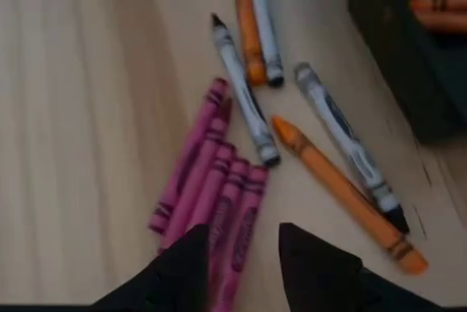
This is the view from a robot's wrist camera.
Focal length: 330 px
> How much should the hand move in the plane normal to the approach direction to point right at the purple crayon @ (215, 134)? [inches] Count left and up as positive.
[0.5, 0.9]
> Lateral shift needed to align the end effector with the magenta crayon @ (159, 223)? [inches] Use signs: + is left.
1.5
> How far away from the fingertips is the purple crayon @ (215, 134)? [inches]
2.6
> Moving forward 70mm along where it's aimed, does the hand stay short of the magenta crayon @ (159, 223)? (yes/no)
No
